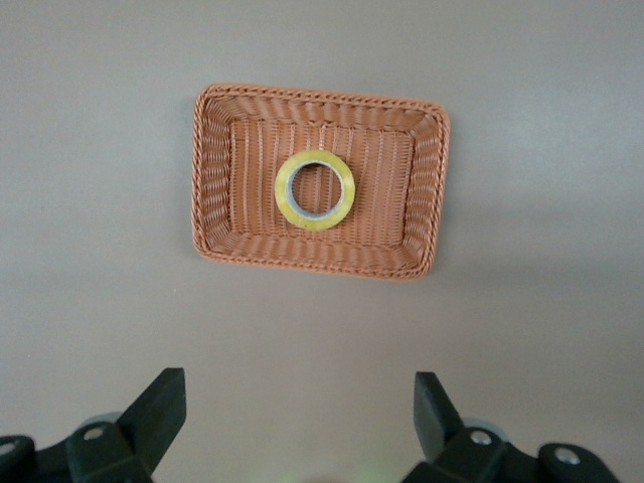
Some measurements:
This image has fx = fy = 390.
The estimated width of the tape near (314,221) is 11.1 cm.
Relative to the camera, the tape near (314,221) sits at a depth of 55.8 cm.
